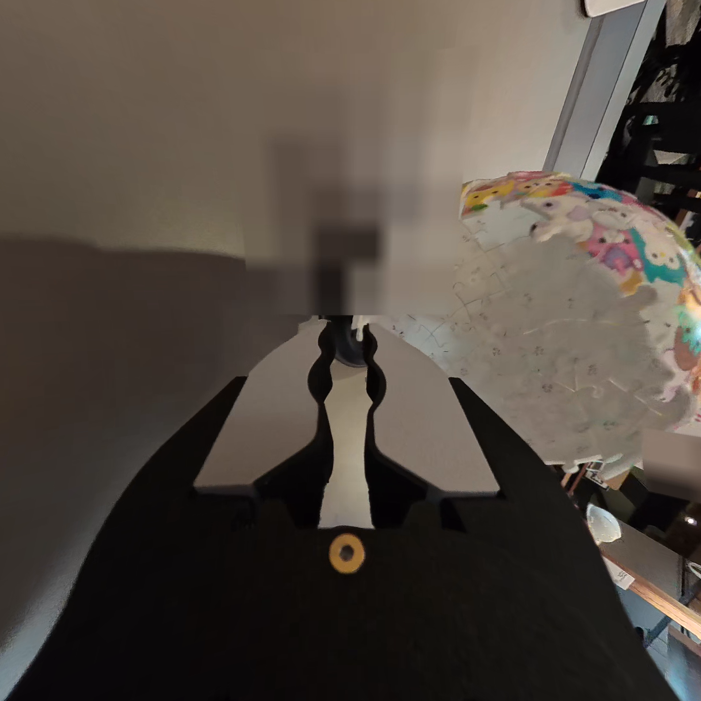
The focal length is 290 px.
The z-distance from the camera to the point at 622,566 is 4076 mm.
The estimated depth of the point at 112,467 from the camera is 112 mm.
The point at 518,334 sits 91 mm from the camera.
A string stretched from the point at 616,569 to the point at 289,500 would measure 6224 mm.
Relative to the camera, the point at 489,291 sits at a depth of 92 mm.
